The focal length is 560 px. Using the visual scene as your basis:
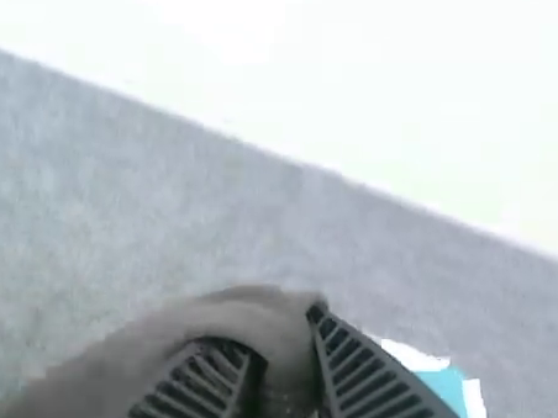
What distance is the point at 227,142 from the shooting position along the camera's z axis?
60.0cm

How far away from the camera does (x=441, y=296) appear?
54.3cm

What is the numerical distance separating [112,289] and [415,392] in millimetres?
380

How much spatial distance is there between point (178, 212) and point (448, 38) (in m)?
0.29

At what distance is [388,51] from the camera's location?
1.681 ft

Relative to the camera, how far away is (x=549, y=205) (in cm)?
61.8

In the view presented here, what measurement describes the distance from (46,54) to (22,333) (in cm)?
28.3

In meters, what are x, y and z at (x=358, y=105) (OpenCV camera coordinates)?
(0.079, -0.104, 0.556)

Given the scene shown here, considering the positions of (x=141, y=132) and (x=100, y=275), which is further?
(x=141, y=132)

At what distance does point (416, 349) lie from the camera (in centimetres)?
48.9

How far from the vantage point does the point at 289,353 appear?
117 millimetres

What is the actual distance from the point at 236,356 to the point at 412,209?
0.53 metres

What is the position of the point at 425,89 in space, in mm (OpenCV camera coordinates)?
(141, -116, 536)

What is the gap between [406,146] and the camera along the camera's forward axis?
0.58 metres

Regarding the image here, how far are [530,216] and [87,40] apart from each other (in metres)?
0.51

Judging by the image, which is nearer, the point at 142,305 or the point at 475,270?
the point at 142,305

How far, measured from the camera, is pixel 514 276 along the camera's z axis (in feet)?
1.95

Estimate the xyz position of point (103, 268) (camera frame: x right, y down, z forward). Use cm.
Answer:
(-13.9, 4.7, 45.5)

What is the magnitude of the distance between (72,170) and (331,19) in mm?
267

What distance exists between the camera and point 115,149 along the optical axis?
546 millimetres
